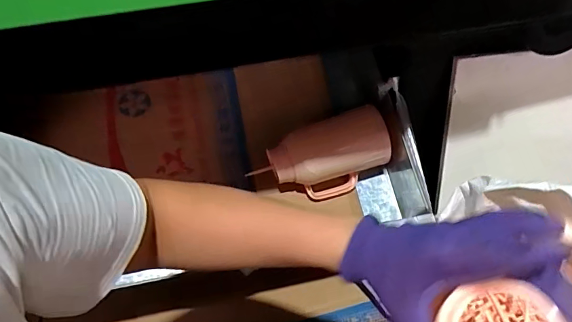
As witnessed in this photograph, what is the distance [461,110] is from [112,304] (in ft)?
2.852

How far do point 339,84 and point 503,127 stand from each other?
53.4 centimetres

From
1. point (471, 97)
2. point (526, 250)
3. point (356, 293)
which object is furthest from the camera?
point (356, 293)

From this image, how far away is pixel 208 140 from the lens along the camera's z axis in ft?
3.406

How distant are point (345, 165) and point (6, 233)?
72.2 centimetres

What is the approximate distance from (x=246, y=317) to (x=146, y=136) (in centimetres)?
47.1

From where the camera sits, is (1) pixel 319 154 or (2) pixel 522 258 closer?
(2) pixel 522 258

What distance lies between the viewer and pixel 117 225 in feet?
1.131

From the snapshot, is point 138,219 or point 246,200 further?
point 246,200

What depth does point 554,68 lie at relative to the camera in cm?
86.3

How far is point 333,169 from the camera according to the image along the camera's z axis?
0.913m

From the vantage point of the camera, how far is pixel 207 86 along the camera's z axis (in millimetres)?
1061

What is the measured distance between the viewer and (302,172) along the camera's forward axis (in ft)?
2.938

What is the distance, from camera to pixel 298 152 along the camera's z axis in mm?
893

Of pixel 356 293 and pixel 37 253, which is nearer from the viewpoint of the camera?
pixel 37 253

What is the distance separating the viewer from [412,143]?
0.837 metres

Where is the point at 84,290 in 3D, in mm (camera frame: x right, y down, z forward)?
(-158, 102, 339)

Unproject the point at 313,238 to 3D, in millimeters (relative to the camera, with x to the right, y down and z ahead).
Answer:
(25, 69, 384)

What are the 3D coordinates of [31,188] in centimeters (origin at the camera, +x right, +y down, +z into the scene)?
(-16.4, 1.7, 28.0)

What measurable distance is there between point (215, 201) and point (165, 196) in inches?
1.94

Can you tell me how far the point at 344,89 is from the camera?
4.362 feet

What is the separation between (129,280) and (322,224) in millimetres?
474

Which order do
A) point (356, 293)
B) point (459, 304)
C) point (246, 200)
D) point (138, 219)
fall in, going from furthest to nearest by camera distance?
point (356, 293) > point (246, 200) > point (138, 219) > point (459, 304)
